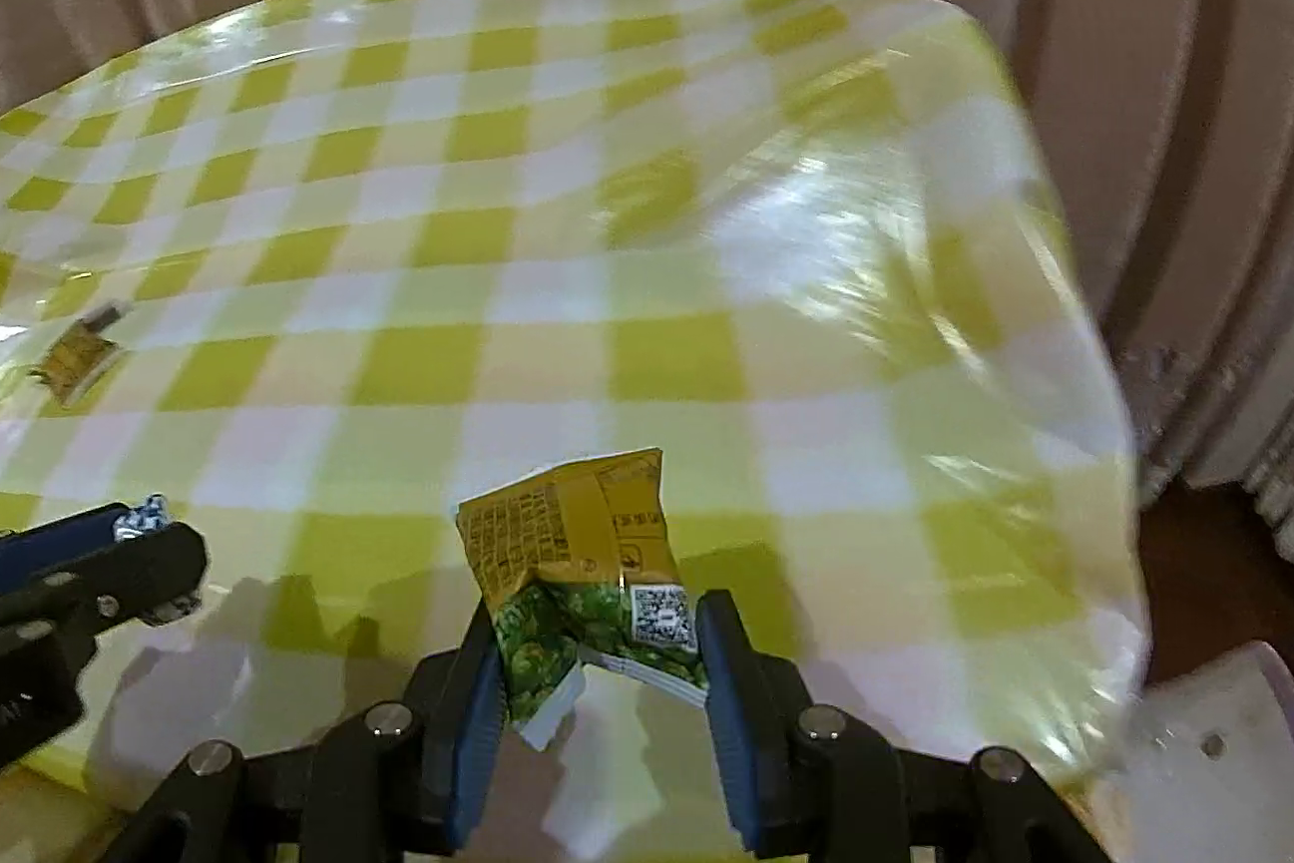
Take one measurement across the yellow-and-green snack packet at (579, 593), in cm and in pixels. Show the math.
Physical size ≈ 3.5 cm
Edges: (490, 611), (679, 574)
Size in pixels = √((679 - 490)² + (611 - 574)²) = 193 px
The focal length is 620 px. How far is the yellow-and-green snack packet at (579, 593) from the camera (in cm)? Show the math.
Distance = focal length · physical size / size in pixels = 620 · 3.5 / 193 = 11.2 cm
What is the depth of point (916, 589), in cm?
18.2
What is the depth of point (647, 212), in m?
0.306
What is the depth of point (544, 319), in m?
0.281
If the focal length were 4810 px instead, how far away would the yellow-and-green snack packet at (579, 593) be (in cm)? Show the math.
Distance = focal length · physical size / size in pixels = 4810 · 3.5 / 193 = 87.2 cm
